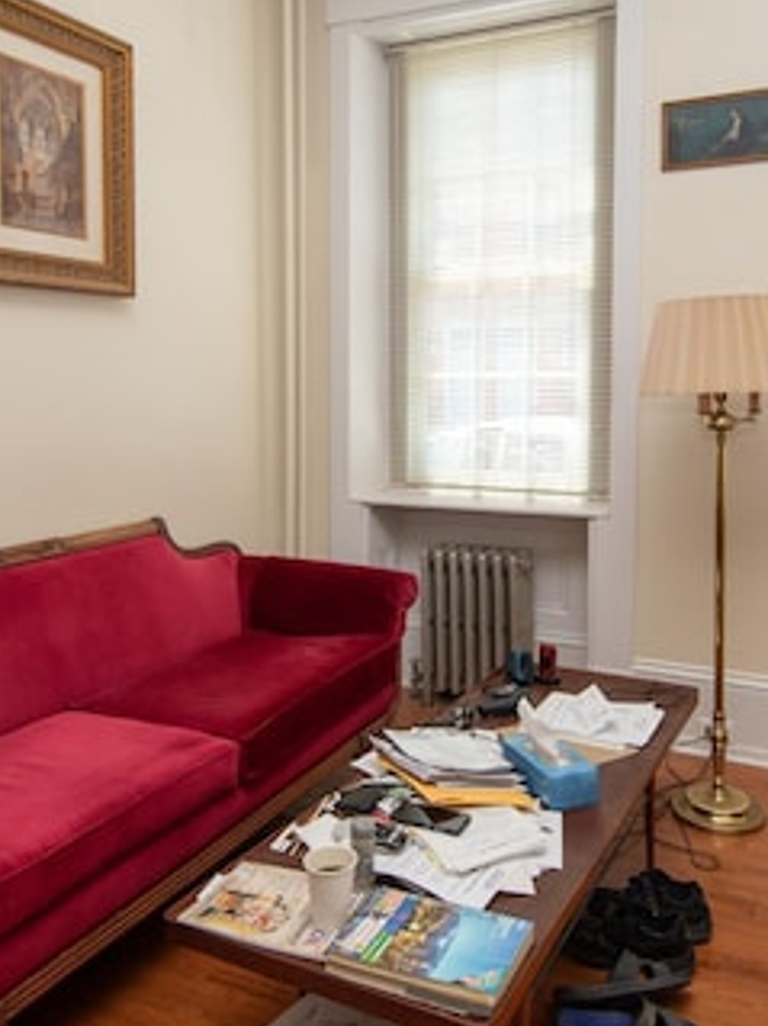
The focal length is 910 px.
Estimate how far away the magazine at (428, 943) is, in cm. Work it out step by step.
Edge pixels: (345, 923), (513, 976)
Actual span ≈ 26.2 cm
Span in the image = √((513 - 345)² + (976 - 923)²) = 176 px
Depth = focal length × actual span / span in the image = 910 × 26.2 / 176 = 135.5 cm
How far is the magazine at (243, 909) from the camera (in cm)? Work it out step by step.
Edge pixels: (186, 905), (329, 940)
Actual span ≈ 23.7 cm
Span in the image = √((329 - 186)² + (940 - 905)²) = 147 px
Depth = focal length × actual span / span in the image = 910 × 23.7 / 147 = 146.7 cm
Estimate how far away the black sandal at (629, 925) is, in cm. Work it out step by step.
Edge pixels: (562, 945), (695, 945)
Actual span ≈ 29.2 cm
Span in the image = 695 - 562 = 133 px
Depth = focal length × actual span / span in the image = 910 × 29.2 / 133 = 199.8 cm
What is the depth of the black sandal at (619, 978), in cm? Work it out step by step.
Edge pixels: (561, 988), (693, 980)
Actual span ≈ 27.4 cm
Span in the image = √((693 - 561)² + (988 - 980)²) = 132 px
Depth = focal length × actual span / span in the image = 910 × 27.4 / 132 = 188.9 cm
